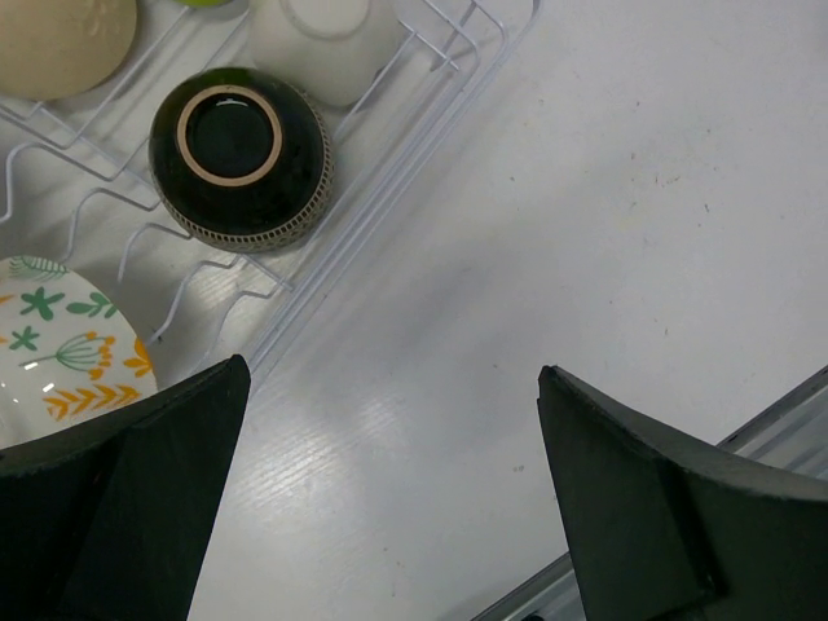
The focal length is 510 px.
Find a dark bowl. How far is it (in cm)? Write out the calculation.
Position in the image: (239, 142)
Opposite edges: (241, 69), (241, 251)
Size in pixels = 251 - 69 = 182 px
Real size ≈ 10.2 cm
Depth = focal length · real size / size in pixels = 510 · 10.2 / 182 = 28.6 cm
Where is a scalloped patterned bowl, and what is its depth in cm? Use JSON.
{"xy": [75, 362], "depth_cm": 24.5}
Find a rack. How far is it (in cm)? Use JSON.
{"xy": [82, 210], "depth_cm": 33.2}
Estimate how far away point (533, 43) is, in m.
0.383
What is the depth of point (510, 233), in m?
0.386
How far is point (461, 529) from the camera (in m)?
0.391
